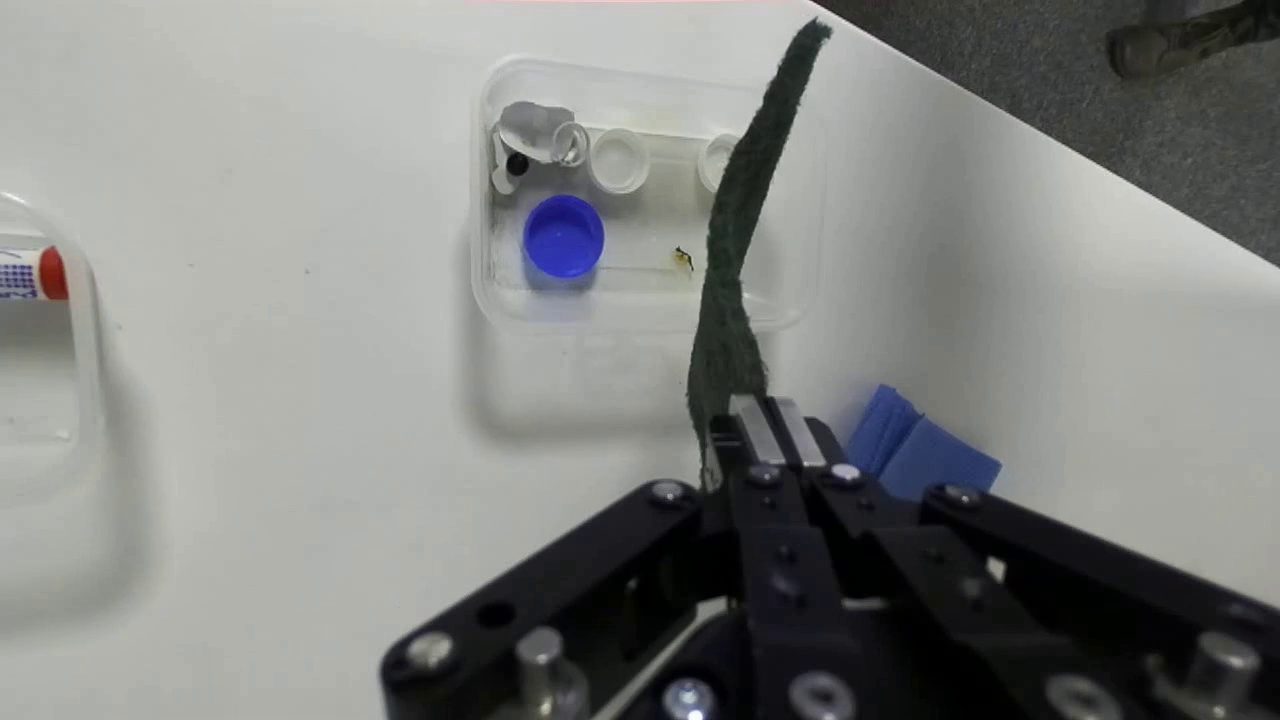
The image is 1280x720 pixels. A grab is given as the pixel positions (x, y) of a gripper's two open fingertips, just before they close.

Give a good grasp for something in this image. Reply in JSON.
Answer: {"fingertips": [[474, 156], [654, 146]]}

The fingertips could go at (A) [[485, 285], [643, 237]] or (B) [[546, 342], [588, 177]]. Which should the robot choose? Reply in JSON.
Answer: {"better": "A", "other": "blocked"}

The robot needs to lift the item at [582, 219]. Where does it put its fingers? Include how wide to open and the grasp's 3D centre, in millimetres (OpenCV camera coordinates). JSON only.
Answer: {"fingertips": [[510, 218], [611, 247]], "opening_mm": 52, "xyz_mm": [-39, -63, 354]}

